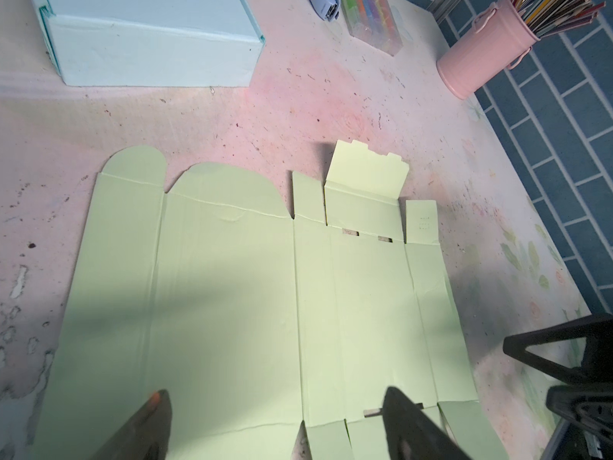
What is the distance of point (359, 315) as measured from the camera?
0.234m

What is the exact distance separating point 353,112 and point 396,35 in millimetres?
209

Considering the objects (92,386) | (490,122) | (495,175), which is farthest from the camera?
(490,122)

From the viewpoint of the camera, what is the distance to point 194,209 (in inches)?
7.24

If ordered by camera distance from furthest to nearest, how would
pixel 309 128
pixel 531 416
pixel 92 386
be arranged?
pixel 531 416
pixel 309 128
pixel 92 386

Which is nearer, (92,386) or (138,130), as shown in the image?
(92,386)

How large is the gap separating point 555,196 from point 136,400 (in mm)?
790

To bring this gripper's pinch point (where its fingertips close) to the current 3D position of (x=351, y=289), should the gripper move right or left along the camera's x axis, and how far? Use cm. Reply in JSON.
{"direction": "right", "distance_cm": 5.2}

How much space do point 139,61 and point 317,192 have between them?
0.172 metres

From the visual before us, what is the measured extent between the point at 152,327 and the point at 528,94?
80.0cm

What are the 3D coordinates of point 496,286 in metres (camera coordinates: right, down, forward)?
(0.259, 0.076, 0.387)

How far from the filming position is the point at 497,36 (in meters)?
0.495

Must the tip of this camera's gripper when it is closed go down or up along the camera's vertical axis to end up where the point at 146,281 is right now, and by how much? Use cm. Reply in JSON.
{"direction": "up", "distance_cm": 2.8}

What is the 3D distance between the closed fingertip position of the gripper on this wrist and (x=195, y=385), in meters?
0.083

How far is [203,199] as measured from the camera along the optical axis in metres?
0.191

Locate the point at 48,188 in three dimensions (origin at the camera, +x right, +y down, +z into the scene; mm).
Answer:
(-155, -24, 139)

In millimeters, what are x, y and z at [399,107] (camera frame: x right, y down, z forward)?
(134, -168, 421)

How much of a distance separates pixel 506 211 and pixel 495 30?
0.910 feet

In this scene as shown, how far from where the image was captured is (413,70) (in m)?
0.499

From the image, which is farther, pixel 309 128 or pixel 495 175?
pixel 495 175

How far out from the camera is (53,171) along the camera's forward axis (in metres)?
0.143

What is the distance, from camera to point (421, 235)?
0.329 metres

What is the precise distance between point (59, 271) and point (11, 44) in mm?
150

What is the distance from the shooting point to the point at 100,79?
0.575ft

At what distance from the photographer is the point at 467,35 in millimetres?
532

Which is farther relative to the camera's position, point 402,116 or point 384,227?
point 402,116

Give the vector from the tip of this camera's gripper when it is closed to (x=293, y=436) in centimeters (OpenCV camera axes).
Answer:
(0.3, 7.1, 7.5)
